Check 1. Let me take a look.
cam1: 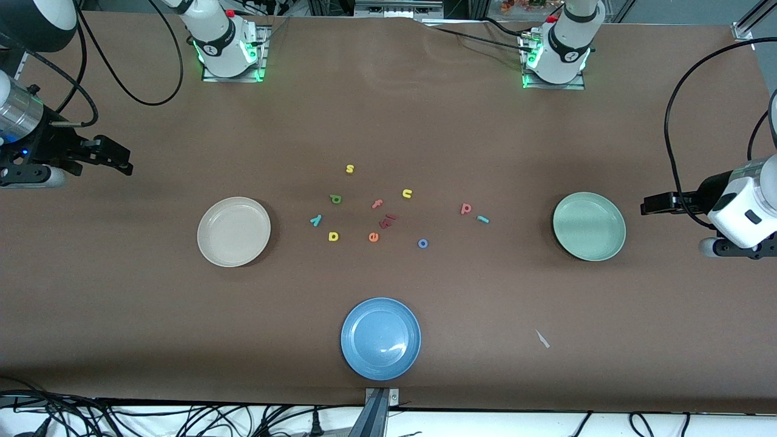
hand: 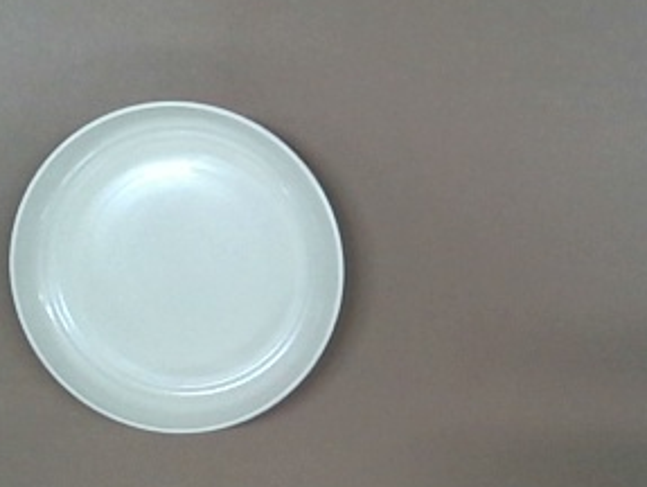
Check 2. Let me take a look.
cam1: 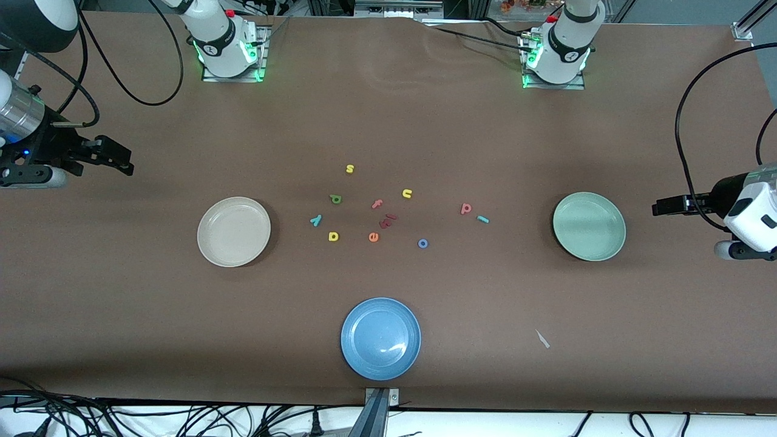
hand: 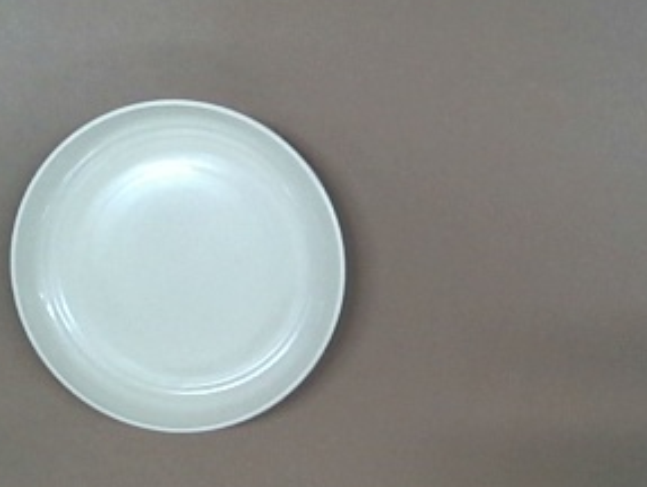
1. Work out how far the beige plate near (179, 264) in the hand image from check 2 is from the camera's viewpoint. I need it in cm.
53.3
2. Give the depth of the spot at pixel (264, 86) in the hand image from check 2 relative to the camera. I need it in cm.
52.3
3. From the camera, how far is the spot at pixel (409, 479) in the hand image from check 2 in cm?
54.9
